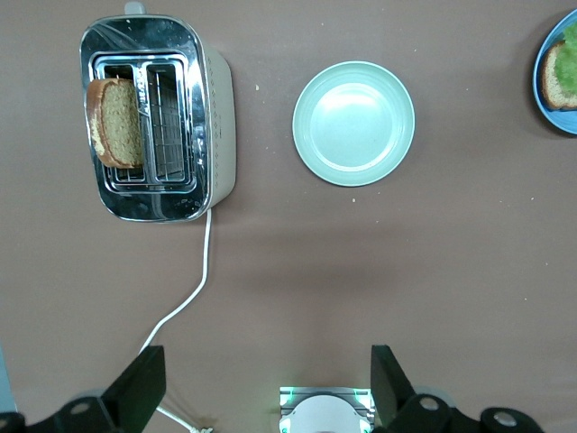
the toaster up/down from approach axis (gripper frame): 21 centimeters up
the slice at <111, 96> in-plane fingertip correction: 20 centimeters to the left / 18 centimeters up
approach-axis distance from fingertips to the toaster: 27 centimeters
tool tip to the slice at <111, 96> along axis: 25 centimeters
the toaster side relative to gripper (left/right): left
